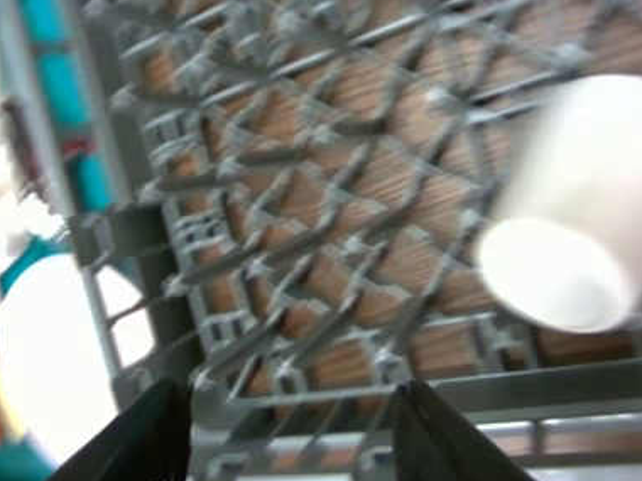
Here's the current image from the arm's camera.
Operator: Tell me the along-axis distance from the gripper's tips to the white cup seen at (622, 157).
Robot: 11.2 cm
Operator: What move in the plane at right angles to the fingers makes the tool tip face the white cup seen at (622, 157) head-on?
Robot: right 11.8 cm, then up 0.6 cm
